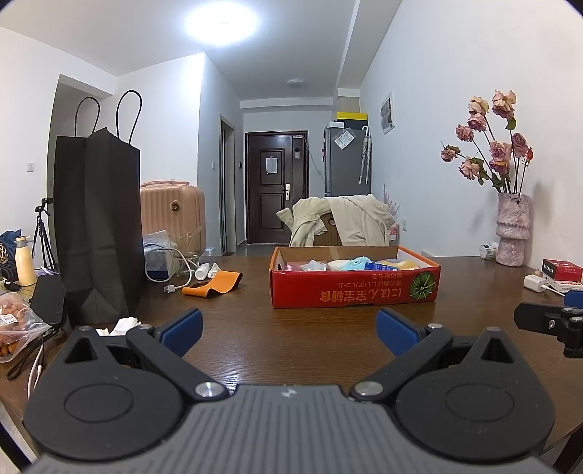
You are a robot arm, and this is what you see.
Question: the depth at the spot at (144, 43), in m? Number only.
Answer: 2.066

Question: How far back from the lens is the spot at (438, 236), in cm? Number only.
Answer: 145.2

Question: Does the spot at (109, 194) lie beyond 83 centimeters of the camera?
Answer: no

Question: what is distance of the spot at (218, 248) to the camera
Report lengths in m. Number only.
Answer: 3.689

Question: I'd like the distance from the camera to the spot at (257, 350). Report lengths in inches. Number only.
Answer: 13.6

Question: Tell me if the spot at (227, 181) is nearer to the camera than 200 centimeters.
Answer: no

